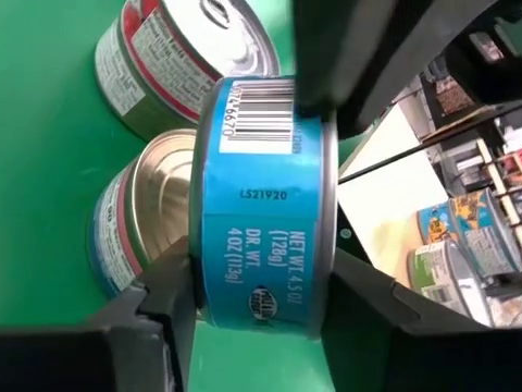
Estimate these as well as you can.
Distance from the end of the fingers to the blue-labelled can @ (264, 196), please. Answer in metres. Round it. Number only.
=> 0.03
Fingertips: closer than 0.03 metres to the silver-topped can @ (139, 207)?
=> No.
